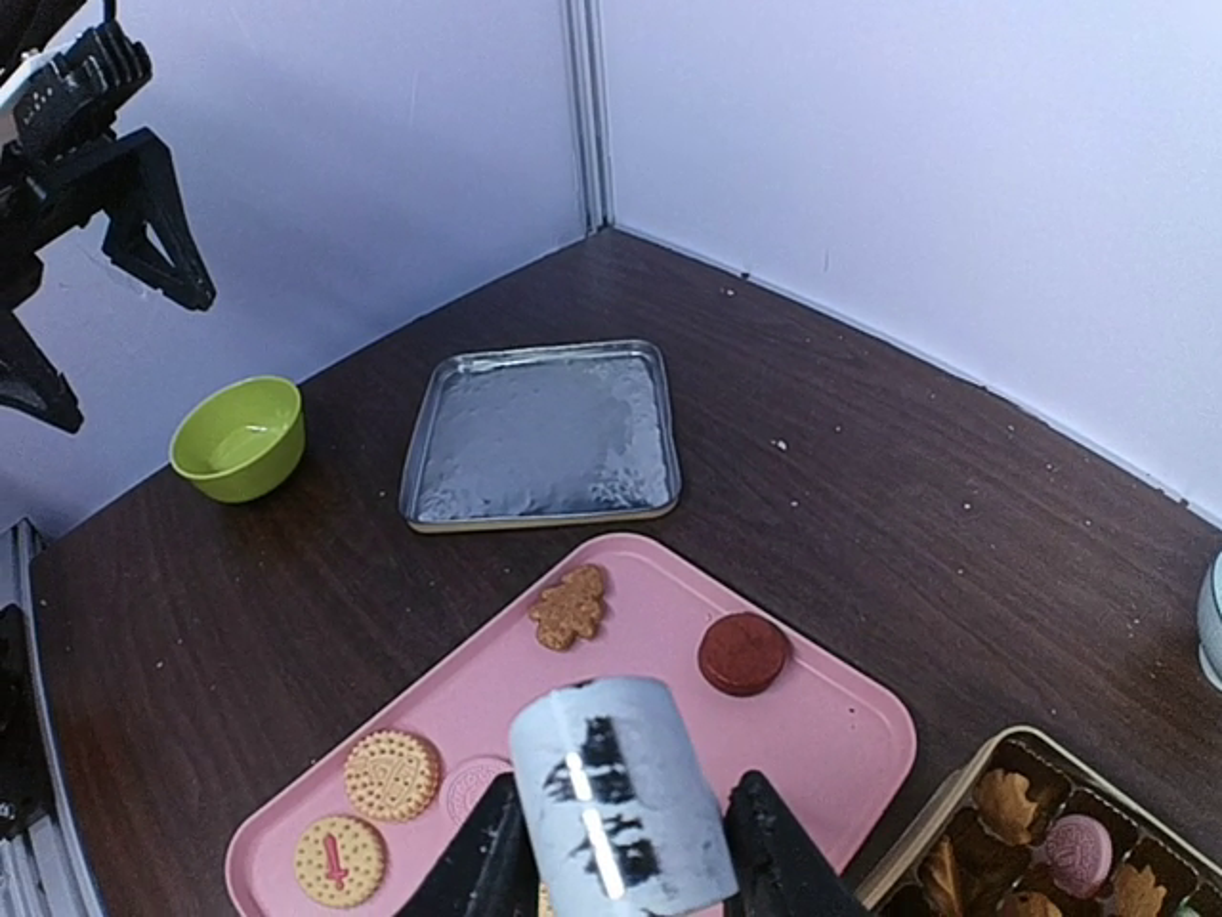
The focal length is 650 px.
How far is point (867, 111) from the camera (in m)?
0.459
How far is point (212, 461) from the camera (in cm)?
44.3
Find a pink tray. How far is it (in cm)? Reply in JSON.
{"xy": [829, 734], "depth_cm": 29.1}
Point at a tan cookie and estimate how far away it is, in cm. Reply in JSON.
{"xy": [340, 854], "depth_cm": 24.9}
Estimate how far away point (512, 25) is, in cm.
56.3
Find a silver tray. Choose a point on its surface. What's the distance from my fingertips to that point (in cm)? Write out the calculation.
Where the fingertips would meet: at (630, 801), depth ≈ 9.2 cm
Silver tray: at (537, 434), depth ≈ 46.6 cm
Forward = object depth − fingertip depth = 46.6 − 9.2 = 37.4 cm
Right of the fingertips ≈ -6.1 cm
Down from the fingertips ≈ -6.9 cm
Total distance = √(forward² + right² + down²) = √(37.4² + (-6.1)² + (-6.9)²) = 38.5 cm
